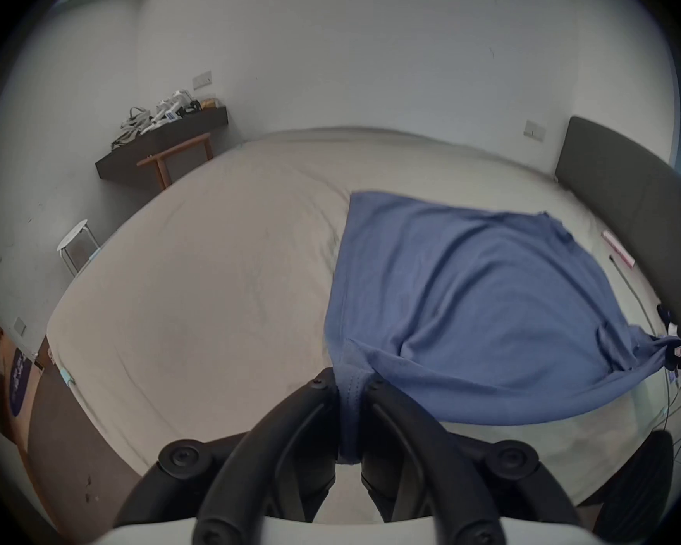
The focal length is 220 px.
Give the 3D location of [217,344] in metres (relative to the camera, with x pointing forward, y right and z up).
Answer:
(0.223, -0.143, -0.083)

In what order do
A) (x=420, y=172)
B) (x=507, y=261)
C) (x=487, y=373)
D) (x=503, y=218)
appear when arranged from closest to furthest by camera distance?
(x=487, y=373) < (x=507, y=261) < (x=503, y=218) < (x=420, y=172)

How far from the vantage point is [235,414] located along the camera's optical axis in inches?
6.68

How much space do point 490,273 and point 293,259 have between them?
309mm

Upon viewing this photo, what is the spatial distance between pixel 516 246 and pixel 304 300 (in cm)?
41.6

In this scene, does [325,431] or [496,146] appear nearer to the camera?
[325,431]

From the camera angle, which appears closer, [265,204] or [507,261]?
[507,261]

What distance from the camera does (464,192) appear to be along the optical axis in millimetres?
518

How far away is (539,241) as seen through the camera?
0.366 meters

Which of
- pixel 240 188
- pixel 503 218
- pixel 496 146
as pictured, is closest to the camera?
pixel 503 218

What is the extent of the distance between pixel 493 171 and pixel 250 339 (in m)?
1.017

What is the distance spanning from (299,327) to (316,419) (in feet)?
0.580

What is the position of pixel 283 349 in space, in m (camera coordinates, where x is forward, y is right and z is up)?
(0.222, -0.062, -0.082)

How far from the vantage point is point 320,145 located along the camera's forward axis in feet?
2.713

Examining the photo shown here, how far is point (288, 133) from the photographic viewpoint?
1.088 meters

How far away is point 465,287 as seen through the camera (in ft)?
0.905

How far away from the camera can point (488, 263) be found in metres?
0.312

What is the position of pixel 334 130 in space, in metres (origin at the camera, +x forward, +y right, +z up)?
(1.069, -0.040, 0.795)

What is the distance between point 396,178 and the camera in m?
0.557

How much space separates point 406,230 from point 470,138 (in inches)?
45.92

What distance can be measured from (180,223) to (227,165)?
1.402ft

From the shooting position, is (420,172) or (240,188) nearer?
(240,188)

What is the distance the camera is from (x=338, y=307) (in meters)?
0.258
